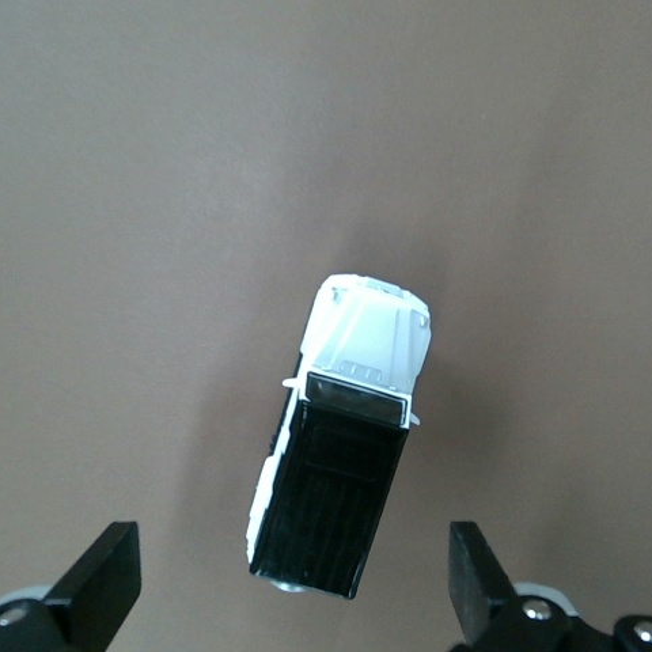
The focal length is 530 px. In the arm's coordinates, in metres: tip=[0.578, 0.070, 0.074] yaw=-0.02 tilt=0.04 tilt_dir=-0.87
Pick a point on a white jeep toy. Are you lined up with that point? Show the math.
White jeep toy: at (352, 435)
Spot straight below the gripper: (299, 486)
Error right in the picture ≈ 0.021 m
Error up in the picture ≈ 0.018 m
Picture right, in the arm's axes = (cos(yaw), sin(yaw)) = (cos(-0.02), sin(-0.02)) = (1.000, -0.020)
Picture up, in the arm's axes = (-sin(yaw), cos(yaw)) = (0.020, 1.000)
Move = error right · picture right + error up · picture up = 0.021 · (1.000, -0.020) + 0.018 · (0.020, 1.000) = (0.021, 0.018) m
New position = tip + move = (0.578, 0.070) + (0.021, 0.018) = (0.599, 0.088) m
Distance to move = √(0.021² + 0.018²) = 0.028 m
Lined up (within 0.02 m)? 0.028 ≥ 0.02, so no
